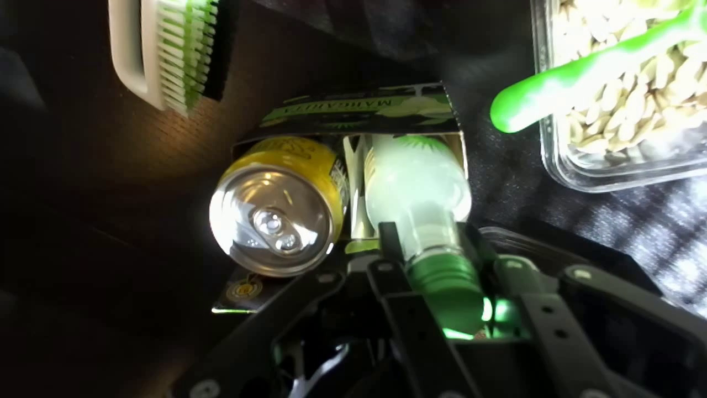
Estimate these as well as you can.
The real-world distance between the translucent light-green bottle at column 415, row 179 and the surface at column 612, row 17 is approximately 15.5 cm.
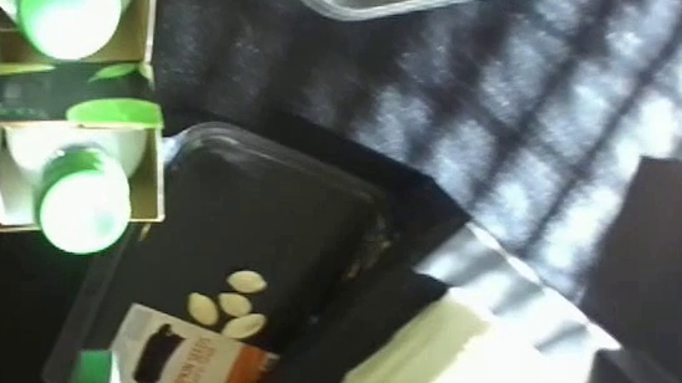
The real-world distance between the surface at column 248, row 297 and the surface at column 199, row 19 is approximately 14.4 cm.
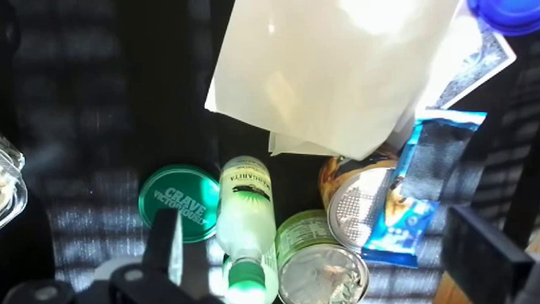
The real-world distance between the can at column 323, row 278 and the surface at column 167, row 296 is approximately 37.9 cm.
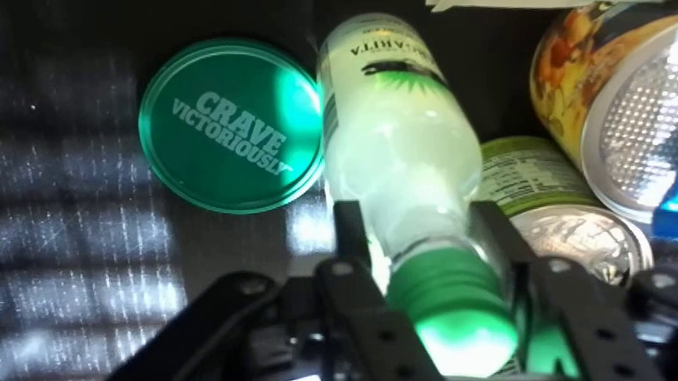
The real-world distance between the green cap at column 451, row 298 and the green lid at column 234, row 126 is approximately 17.0 cm.
